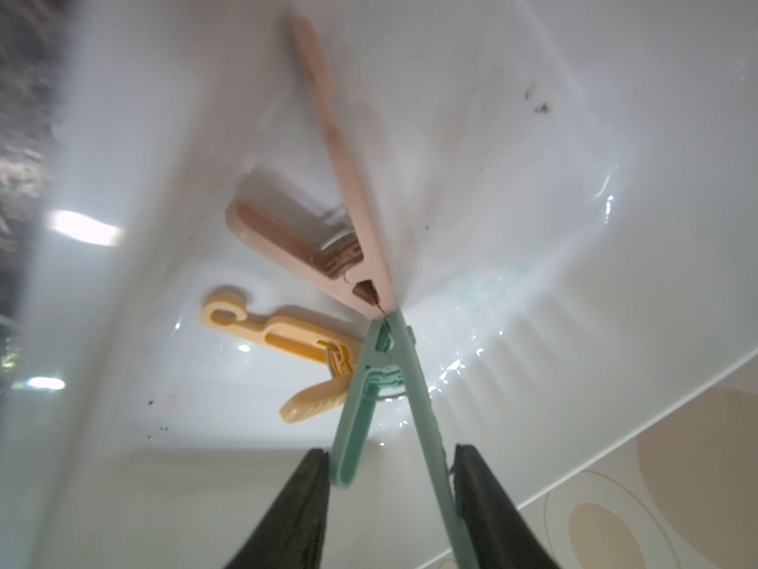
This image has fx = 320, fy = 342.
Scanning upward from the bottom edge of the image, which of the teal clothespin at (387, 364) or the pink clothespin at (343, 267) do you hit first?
the teal clothespin
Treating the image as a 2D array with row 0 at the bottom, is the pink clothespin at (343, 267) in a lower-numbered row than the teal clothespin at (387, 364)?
no
